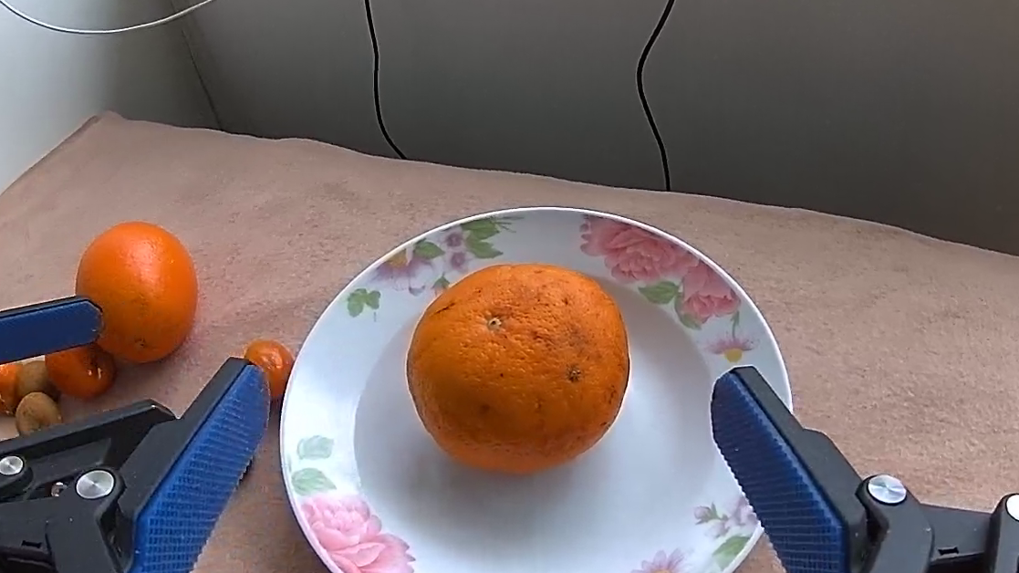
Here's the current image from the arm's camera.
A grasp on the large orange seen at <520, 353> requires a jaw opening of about 0.071 m.
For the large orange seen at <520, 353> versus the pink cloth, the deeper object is the pink cloth.
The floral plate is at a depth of 0.156 m.
